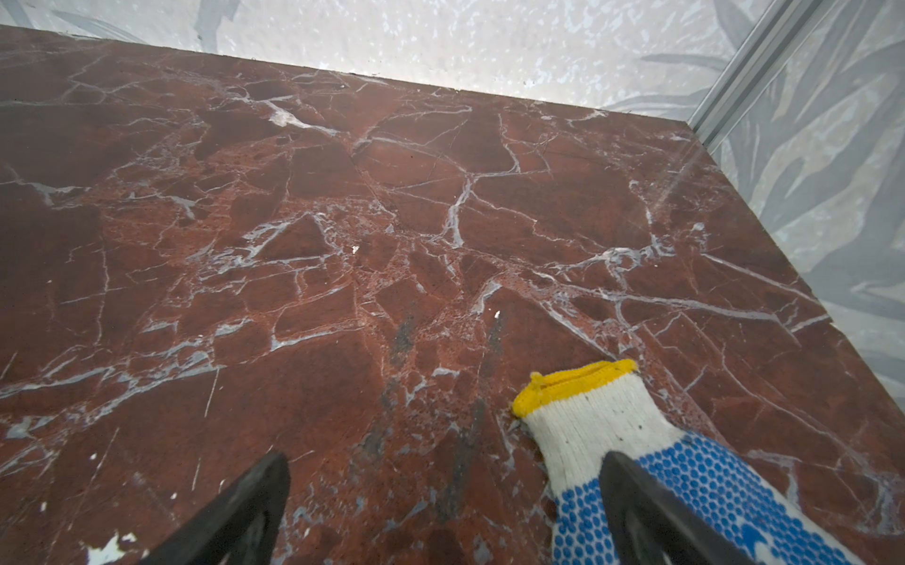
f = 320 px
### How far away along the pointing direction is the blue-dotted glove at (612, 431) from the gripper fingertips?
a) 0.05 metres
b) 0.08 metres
a

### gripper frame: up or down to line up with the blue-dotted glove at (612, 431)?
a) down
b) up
a

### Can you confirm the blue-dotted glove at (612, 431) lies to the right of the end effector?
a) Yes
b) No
a

